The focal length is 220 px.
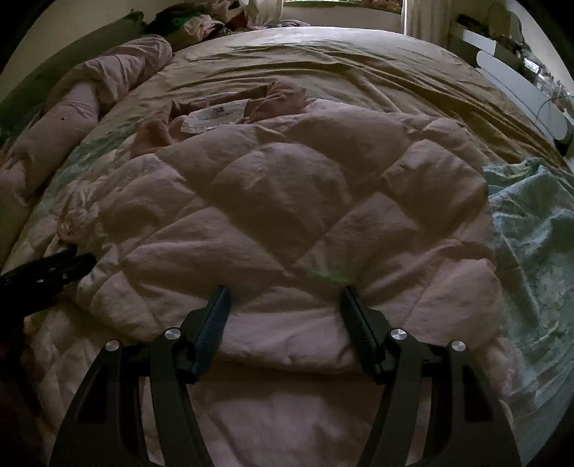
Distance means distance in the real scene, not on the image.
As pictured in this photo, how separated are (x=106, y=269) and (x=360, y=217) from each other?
171 mm

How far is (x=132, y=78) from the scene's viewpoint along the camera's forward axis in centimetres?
56.9

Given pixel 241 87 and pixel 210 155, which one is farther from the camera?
pixel 241 87

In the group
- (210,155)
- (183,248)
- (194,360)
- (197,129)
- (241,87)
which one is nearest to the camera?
(194,360)

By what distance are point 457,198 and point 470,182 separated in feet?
0.074

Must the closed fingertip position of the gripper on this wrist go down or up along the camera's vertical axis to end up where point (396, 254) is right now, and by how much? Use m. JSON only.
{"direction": "up", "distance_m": 0.026}

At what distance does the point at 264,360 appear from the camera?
0.093 meters

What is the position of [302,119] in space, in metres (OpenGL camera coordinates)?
(0.012, 0.088, -0.149)

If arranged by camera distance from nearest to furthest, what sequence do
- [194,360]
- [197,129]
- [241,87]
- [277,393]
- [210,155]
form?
1. [194,360]
2. [277,393]
3. [210,155]
4. [197,129]
5. [241,87]

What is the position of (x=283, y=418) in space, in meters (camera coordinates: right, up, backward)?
(-0.001, -0.089, -0.081)

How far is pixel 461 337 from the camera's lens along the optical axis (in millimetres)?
75

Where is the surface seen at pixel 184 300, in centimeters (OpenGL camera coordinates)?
(-5.6, -3.5, -10.8)

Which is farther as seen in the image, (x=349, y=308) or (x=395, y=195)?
(x=395, y=195)

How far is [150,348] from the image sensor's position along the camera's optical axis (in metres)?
0.063

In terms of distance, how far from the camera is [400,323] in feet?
0.306

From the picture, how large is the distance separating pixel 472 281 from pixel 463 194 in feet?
0.185

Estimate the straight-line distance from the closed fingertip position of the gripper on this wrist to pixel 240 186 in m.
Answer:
0.073

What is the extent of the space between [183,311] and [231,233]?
5.1 cm

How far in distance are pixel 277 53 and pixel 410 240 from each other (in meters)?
0.620

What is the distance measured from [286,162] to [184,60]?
1044 millimetres

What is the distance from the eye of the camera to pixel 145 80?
0.651 meters

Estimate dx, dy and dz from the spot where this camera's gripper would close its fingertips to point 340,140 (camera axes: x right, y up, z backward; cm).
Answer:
(3.6, 10.1, -0.7)

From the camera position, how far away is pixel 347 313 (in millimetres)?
98

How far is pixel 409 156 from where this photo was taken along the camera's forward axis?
125mm

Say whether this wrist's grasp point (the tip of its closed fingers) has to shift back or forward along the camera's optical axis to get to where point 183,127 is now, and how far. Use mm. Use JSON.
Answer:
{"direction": "forward", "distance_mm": 112}

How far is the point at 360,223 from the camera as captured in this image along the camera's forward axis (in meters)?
0.117

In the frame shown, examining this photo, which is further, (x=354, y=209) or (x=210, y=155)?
(x=210, y=155)
